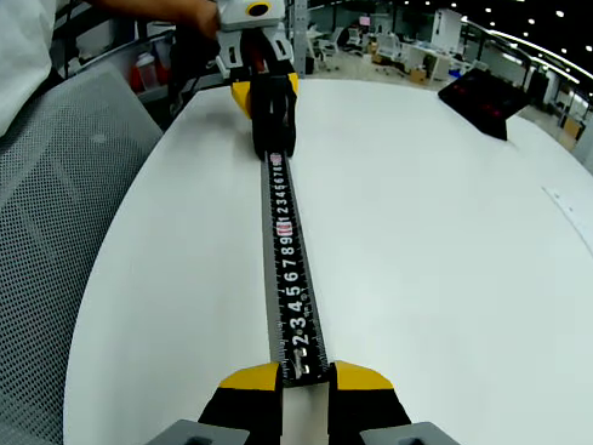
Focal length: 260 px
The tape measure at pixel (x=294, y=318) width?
For the tape measure at pixel (x=294, y=318), the width is 0.028 m.

